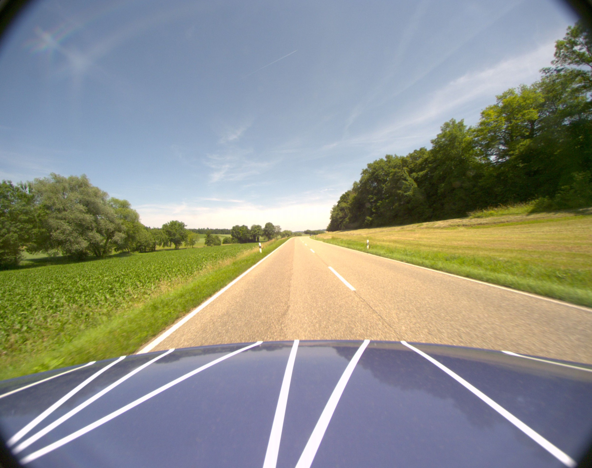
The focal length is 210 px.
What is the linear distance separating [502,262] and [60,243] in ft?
267

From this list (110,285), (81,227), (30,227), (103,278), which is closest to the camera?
(110,285)

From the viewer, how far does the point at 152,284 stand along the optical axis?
1308 centimetres

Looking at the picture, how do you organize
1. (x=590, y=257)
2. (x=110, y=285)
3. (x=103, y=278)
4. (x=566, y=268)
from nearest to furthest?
1. (x=566, y=268)
2. (x=590, y=257)
3. (x=110, y=285)
4. (x=103, y=278)

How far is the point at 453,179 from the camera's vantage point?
36.2 meters

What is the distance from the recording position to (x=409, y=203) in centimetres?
4757

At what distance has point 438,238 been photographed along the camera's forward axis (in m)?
18.2

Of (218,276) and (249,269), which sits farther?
(249,269)

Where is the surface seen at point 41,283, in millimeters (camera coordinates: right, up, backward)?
(-22409, -4163, -18235)

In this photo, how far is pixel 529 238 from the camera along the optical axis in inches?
480

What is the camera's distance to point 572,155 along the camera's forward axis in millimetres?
24469

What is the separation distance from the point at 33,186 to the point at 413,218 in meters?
84.9

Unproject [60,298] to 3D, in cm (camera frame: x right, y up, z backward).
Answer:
(-1251, -326, -1098)

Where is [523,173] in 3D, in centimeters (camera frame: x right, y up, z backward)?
(3013, 837, -2769)

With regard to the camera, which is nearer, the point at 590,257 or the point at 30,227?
the point at 590,257

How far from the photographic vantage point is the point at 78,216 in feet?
170

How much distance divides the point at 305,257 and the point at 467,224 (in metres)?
20.3

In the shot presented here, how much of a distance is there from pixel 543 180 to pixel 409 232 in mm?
18595

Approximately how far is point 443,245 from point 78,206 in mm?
75288

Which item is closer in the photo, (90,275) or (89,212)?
(90,275)

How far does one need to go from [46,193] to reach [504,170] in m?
91.1

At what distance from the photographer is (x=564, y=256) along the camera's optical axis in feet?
24.8

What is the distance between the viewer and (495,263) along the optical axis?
799 cm
